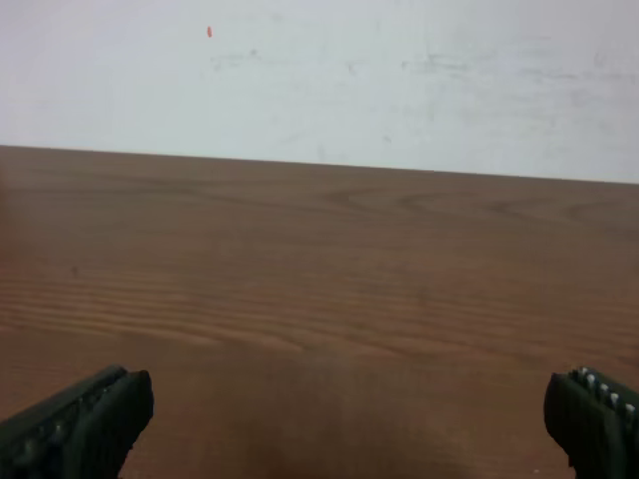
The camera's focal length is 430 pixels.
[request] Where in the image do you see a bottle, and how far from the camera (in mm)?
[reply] I don't see any bottle in this image.
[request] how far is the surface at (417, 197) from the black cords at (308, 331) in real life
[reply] I don't see the black cords anywhere in the frame.
[request] Does the gap between the lens and the white wall at (364, 81) exceed 300 mm? Write 1 for yes and 0 for no.
[reply] 1
